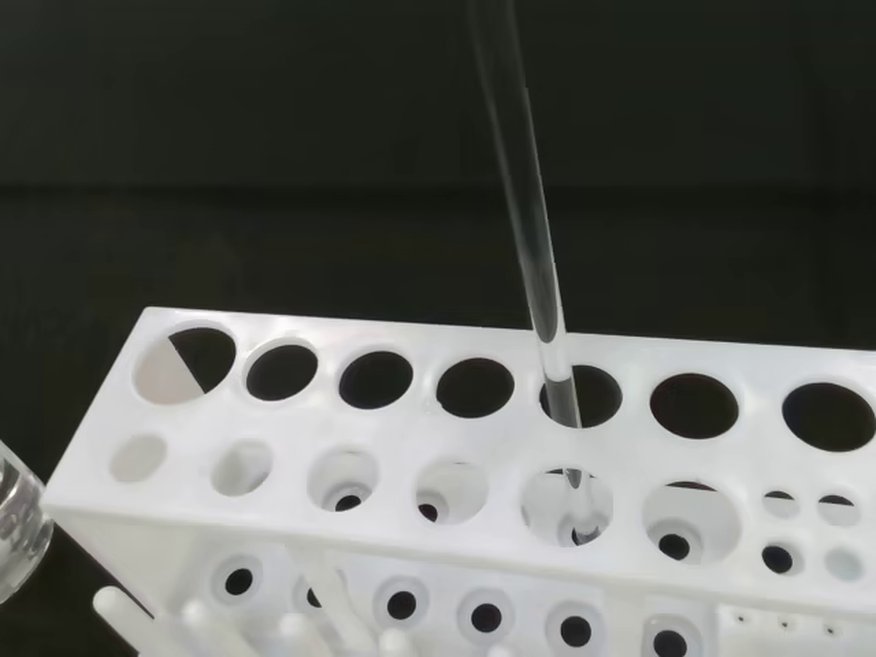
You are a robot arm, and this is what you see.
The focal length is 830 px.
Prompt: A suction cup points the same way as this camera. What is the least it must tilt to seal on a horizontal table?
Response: 41°

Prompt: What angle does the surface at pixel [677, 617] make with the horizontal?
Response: 42°

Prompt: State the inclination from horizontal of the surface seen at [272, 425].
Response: 1°

